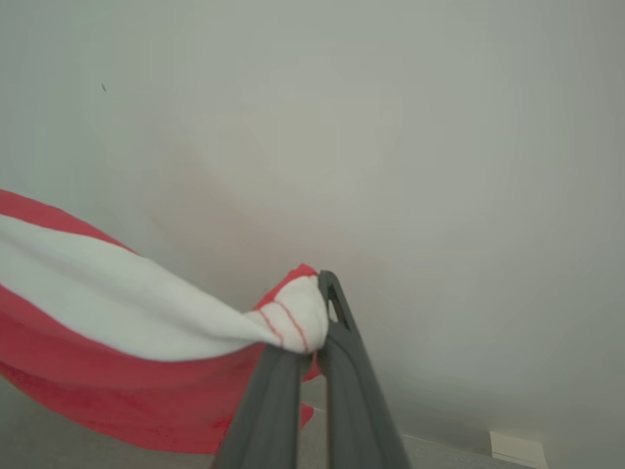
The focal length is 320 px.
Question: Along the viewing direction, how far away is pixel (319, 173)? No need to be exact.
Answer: 33 cm.

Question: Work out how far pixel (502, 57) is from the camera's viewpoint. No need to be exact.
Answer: 24 cm.

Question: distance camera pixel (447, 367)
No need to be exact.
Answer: 45 cm.

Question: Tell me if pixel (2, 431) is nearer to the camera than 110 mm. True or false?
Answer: False.

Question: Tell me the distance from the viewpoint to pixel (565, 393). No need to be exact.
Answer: 41 cm.

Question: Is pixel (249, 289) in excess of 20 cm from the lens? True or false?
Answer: True.

